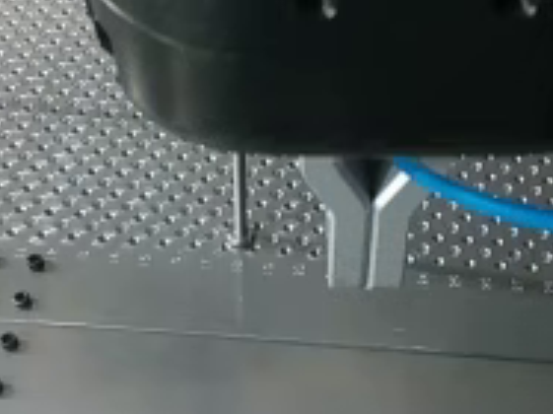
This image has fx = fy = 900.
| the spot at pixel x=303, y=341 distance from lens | 541mm |
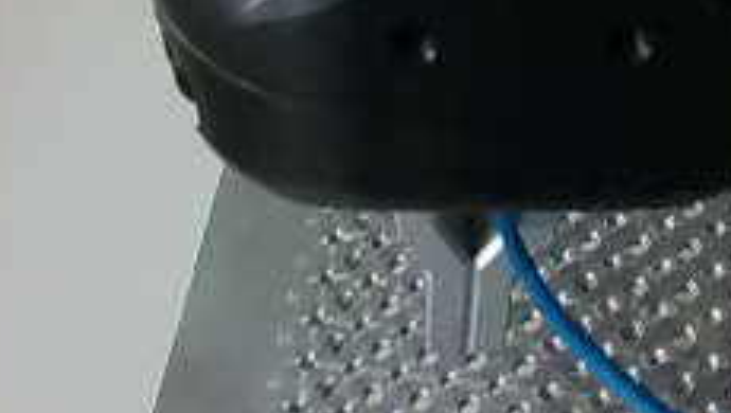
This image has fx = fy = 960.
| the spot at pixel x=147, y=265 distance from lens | 452mm |
